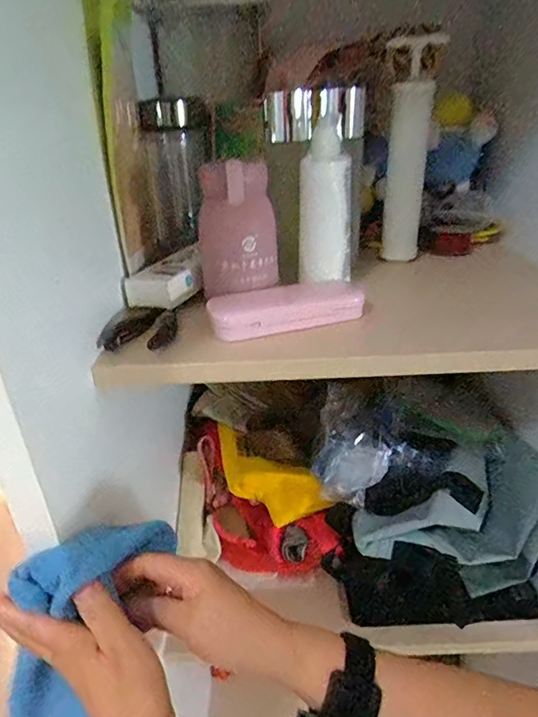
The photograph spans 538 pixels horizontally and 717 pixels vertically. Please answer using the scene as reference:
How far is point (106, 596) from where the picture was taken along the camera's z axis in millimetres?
311

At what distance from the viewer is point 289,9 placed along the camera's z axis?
22.81 inches

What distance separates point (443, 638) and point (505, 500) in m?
0.18

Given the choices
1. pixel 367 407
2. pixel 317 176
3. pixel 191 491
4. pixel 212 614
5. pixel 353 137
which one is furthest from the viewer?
pixel 191 491

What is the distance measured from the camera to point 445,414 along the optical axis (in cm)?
58.7

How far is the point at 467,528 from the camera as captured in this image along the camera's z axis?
564mm

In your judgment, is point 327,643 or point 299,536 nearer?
point 327,643

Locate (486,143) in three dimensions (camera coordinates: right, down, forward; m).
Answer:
(0.276, -0.272, 0.597)

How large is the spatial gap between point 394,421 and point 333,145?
1.116 feet

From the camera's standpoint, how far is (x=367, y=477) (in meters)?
0.61

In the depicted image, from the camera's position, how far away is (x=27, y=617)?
0.31 meters

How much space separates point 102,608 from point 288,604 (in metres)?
0.38

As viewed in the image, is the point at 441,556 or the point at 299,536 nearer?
the point at 441,556

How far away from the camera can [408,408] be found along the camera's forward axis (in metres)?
0.60

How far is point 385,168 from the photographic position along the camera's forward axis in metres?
0.56

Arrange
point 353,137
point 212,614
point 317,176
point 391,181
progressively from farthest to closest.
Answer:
point 391,181
point 353,137
point 317,176
point 212,614

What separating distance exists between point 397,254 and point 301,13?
0.32 meters

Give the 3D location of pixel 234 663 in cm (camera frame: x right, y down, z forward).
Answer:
(-2.3, 20.5, 31.7)

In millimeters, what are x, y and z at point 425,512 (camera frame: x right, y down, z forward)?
(188, 185, 566)

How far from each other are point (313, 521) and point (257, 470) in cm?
10.1

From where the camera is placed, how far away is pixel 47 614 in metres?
0.31

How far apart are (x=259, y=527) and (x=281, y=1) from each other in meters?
0.67

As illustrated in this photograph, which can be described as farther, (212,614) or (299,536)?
(299,536)
